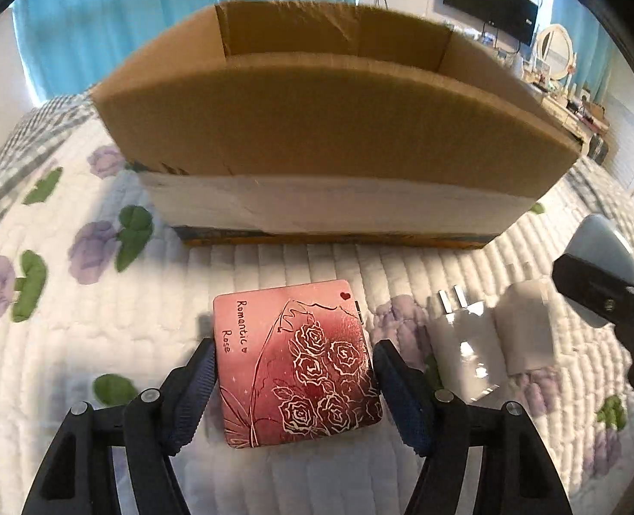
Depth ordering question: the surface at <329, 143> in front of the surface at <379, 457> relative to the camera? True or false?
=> True.
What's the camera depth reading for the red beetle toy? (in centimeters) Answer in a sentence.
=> I can't tell, because I don't see any red beetle toy.
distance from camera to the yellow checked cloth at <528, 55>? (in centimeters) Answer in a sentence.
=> I can't spot any yellow checked cloth.
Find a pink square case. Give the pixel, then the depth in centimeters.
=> <295, 363>, 10.0 cm
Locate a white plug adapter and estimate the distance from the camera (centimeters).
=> <491, 337>, 12.1 cm
